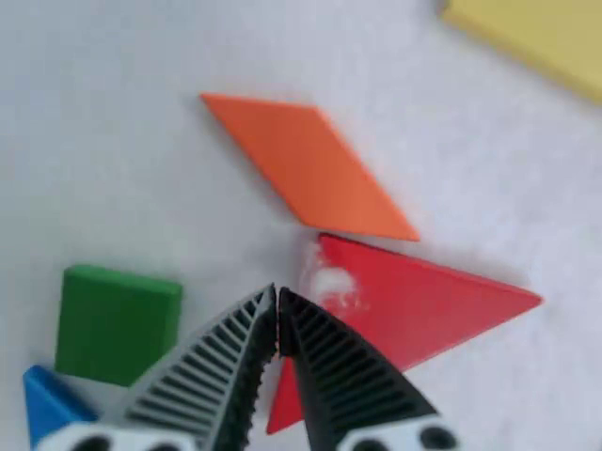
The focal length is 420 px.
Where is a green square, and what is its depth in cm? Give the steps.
Location: (118, 322)
Edges: (59, 316), (176, 338)
Size in the image = √((176 − 59)² + (338 − 316)²) = 119 px
Actual size ≈ 3.6 cm
Depth = focal length × actual size ÷ size in the image = 420 × 3.6 ÷ 119 = 12.7 cm
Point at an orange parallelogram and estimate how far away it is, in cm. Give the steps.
Location: (307, 164)
Edges: (277, 193), (344, 138)
Size in the image = √((344 − 277)² + (193 − 138)²) = 87 px
Actual size ≈ 2.5 cm
Depth = focal length × actual size ÷ size in the image = 420 × 2.5 ÷ 87 = 12.1 cm
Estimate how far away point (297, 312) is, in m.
0.113
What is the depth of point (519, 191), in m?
0.130
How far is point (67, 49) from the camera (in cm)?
13.1
